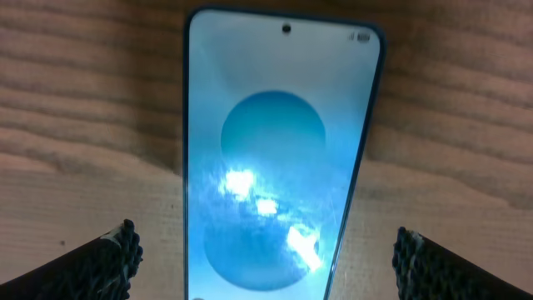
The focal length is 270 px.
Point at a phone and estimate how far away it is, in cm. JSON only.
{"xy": [281, 70], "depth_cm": 10.3}
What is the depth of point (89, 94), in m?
0.115
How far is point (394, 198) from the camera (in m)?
0.132
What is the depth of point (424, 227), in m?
0.137
